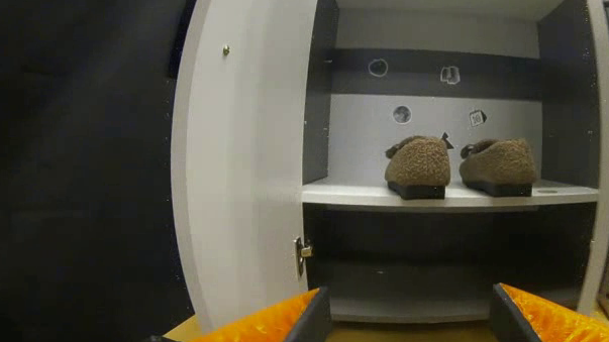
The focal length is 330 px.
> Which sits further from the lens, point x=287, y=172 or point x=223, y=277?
point x=287, y=172
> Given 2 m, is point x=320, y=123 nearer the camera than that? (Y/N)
Y
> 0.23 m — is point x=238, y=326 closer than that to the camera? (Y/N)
Y
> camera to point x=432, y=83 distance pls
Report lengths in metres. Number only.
0.678
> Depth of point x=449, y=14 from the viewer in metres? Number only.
0.622
